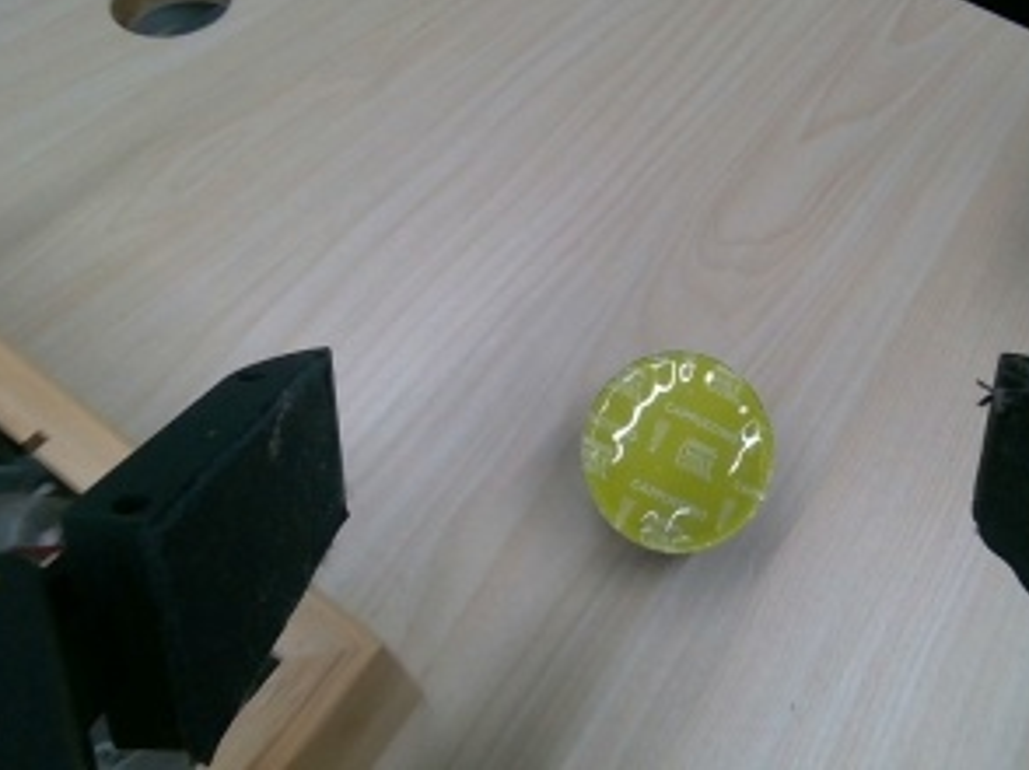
1. How much jaw opening does the green Dolce Gusto cappuccino capsule require?
A) 0.026 meters B) 0.052 meters
B
2. Along the viewing direction, how far away is the green Dolce Gusto cappuccino capsule?
A) 0.207 meters B) 0.046 meters C) 0.097 meters
A
